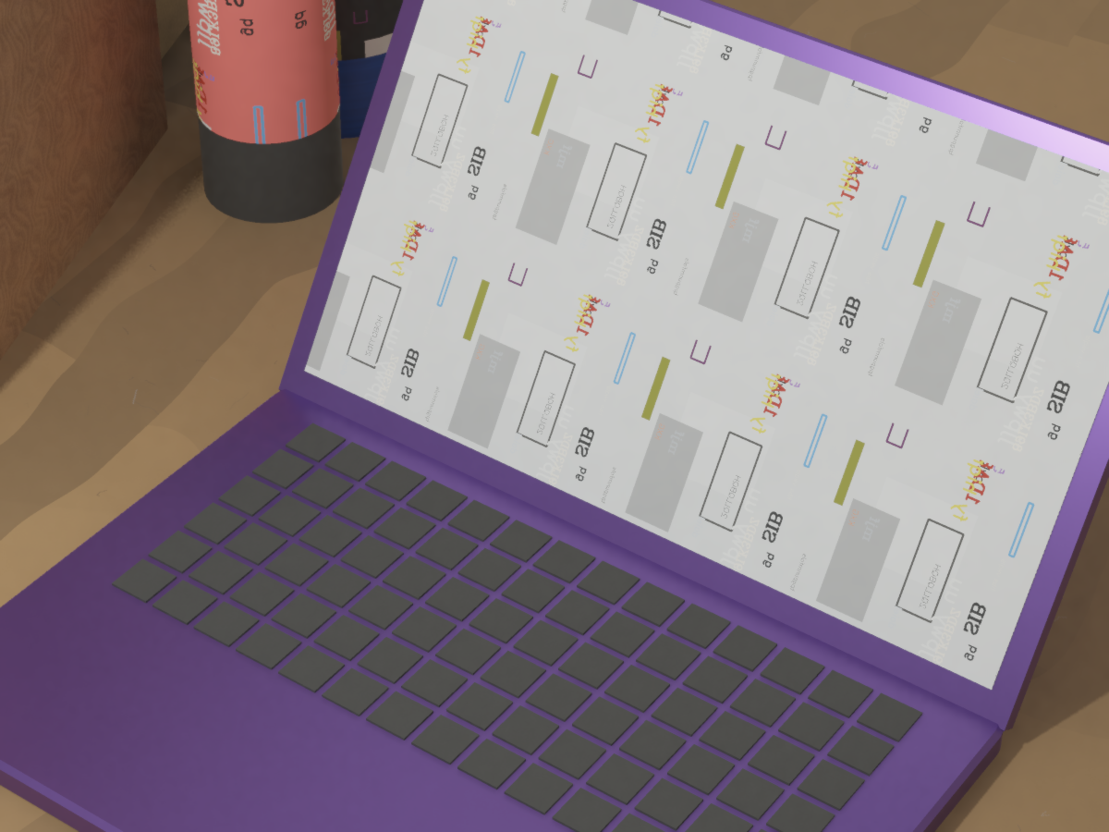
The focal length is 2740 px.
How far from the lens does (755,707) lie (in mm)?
916

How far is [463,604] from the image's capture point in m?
0.95

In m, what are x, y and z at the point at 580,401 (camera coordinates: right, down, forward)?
(0.009, -0.005, 0.988)

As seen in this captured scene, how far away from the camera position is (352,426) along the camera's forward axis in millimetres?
1033

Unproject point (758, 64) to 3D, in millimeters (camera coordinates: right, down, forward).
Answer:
(71, -122, 953)

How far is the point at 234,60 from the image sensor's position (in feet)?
3.64

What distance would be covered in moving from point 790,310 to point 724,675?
0.13 m

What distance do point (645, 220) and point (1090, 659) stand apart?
0.22 meters

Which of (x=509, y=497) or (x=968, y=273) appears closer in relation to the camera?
(x=968, y=273)

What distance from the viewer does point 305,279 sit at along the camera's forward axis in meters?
1.13

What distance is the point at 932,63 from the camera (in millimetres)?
1264

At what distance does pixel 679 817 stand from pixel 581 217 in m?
0.23

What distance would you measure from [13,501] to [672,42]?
0.30 m

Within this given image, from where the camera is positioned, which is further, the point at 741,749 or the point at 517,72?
the point at 517,72

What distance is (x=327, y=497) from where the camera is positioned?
1.00 meters

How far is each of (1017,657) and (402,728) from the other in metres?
0.21

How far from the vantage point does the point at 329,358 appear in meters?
1.04

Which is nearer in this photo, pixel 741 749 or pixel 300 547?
pixel 741 749

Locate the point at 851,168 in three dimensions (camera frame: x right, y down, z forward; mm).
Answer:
(102, -85, 936)

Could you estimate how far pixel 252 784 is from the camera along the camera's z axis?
88.9 cm

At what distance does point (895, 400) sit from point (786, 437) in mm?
42
